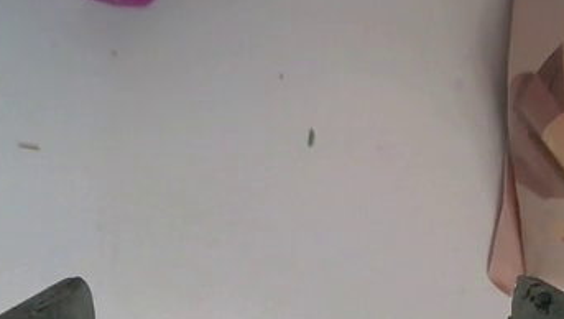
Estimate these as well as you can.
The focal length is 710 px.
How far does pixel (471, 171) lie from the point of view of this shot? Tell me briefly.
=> The scene depth at pixel (471, 171) is 29.1 centimetres.
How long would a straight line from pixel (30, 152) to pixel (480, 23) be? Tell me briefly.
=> Pixel (30, 152) and pixel (480, 23) sit about 17.9 centimetres from each other.
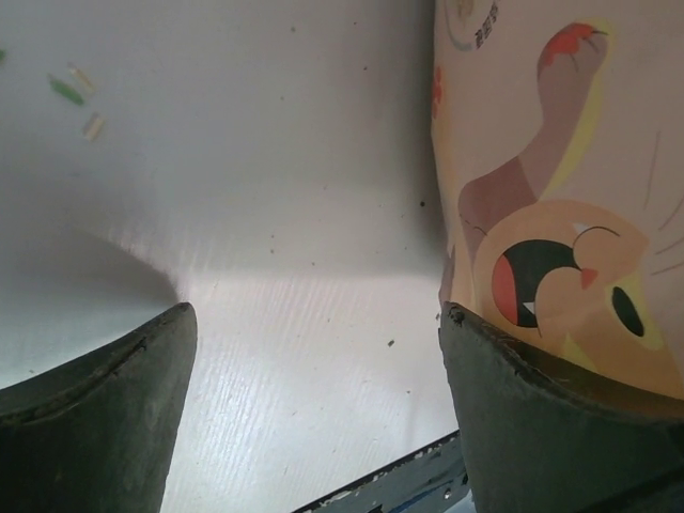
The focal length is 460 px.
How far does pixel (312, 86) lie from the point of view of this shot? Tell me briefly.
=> The scene depth at pixel (312, 86) is 14.8 centimetres.
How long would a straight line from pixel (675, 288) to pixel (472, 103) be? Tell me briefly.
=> Pixel (675, 288) and pixel (472, 103) sit about 7.2 centimetres from each other.
